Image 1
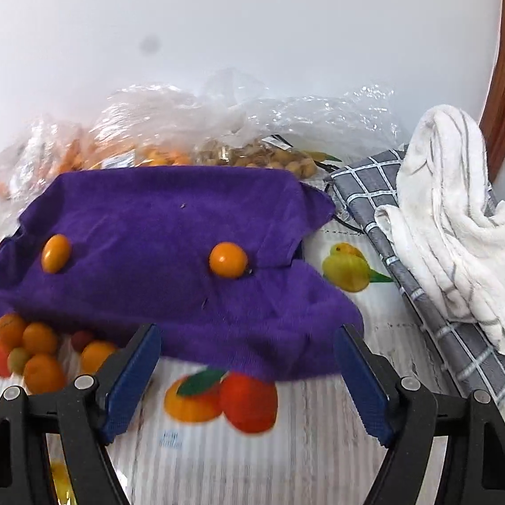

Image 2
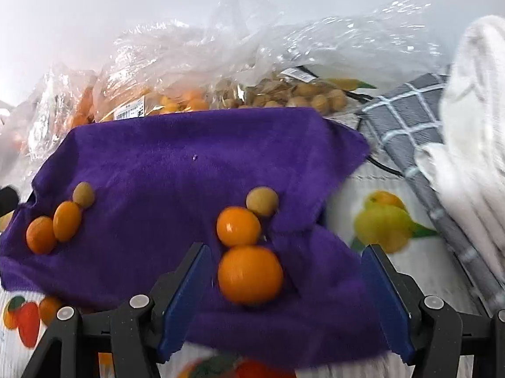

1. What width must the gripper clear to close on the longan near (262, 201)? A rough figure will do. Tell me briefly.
I'd put it at 26 millimeters.
